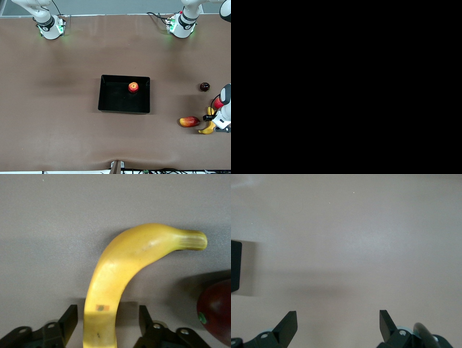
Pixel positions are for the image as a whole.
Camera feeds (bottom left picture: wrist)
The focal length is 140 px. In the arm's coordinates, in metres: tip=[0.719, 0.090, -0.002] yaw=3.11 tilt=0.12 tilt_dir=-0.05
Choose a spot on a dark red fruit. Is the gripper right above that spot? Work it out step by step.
Dark red fruit: at (216, 315)
Spot straight below the gripper: (107, 315)
Gap right in the picture ≈ 0.095 m
Gap up in the picture ≈ 0.023 m
Picture right, in the arm's axes = (cos(yaw), sin(yaw)) = (cos(3.11), sin(3.11)) = (-1.000, 0.032)
Picture up, in the arm's axes = (-sin(yaw), cos(yaw)) = (-0.032, -1.000)
Move = gap right × picture right + gap up × picture up = 0.095 × (-1.000, 0.032) + 0.023 × (-0.032, -1.000) = (-0.096, -0.020) m
New position = tip + move = (0.719, 0.090) + (-0.096, -0.020) = (0.623, 0.070) m
Length of the move = √((-0.096)² + (-0.020)²) = 0.098 m
Lined up (within 0.02 m)? 0.098 ≥ 0.02, so no
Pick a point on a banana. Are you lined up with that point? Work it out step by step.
Banana: at (119, 268)
Spot straight below the gripper: (107, 315)
Gap right in the picture ≈ 0.018 m
Gap up in the picture ≈ 0.061 m
Picture right, in the arm's axes = (cos(yaw), sin(yaw)) = (cos(3.11), sin(3.11)) = (-1.000, 0.032)
Picture up, in the arm's axes = (-sin(yaw), cos(yaw)) = (-0.032, -1.000)
Move = gap right × picture right + gap up × picture up = 0.018 × (-1.000, 0.032) + 0.061 × (-0.032, -1.000) = (-0.020, -0.060) m
New position = tip + move = (0.719, 0.090) + (-0.020, -0.060) = (0.699, 0.030) m
Length of the move = √((-0.020)² + (-0.060)²) = 0.063 m
Lined up (within 0.02 m)? 0.063 ≥ 0.02, so no
